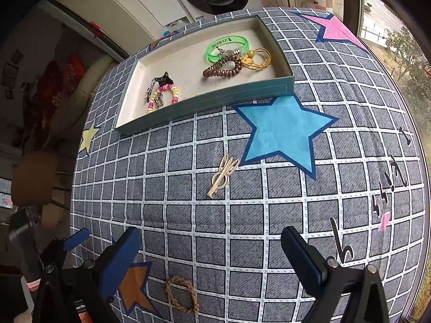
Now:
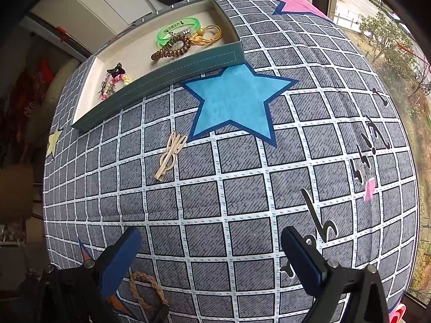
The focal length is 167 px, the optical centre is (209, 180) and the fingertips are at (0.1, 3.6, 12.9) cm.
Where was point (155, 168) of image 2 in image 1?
[207, 185]
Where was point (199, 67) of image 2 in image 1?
[252, 94]
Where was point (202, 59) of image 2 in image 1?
[257, 88]
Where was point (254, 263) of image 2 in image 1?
[284, 276]
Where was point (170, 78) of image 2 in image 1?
[224, 100]
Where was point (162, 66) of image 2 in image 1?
[219, 89]
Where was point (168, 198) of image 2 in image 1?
[217, 214]
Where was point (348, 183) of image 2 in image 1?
[368, 215]
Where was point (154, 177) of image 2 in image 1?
[206, 194]
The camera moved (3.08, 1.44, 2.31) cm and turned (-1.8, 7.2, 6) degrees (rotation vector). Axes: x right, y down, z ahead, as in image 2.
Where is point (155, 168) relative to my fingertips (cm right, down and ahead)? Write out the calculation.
In image 1: (207, 185)
Lens distortion: small
Without the rotation = (207, 185) rotated by (1.8, -7.2, -6) degrees = (186, 181)
Shift in x = 186 - 155 = 31 px
Pixels from centre = 186 - 209 = -23 px
Depth = (focal length * move right - pixels from centre * move ahead) / shift = (167 * 3.08 - (-23) * 2.31) / 31 = (514.36 - (-53.13)) / 31 = 567.49 / 31 = 18.3 cm
Right of the camera: about -6.2 cm
Down from the camera: about -1.4 cm
Offset = (right, down, depth) - fingertips = (-6.2, -1.4, 18.3) - (0.1, 3.6, 12.9) = (-6.3, -5.0, 5.4) cm
Is that point where the fingertips would close? no
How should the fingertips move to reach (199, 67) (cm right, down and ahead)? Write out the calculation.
In image 1: (252, 94)
Lens distortion: too large to triangulate
Estimated depth: about 16.2 cm
Right of the camera: about -1.2 cm
Down from the camera: about -13.1 cm
Offset = (right, down, depth) - fingertips = (-1.2, -13.1, 16.2) - (0.1, 3.6, 12.9) = (-1.3, -16.7, 3.3) cm
Is that point where the fingertips would close? no
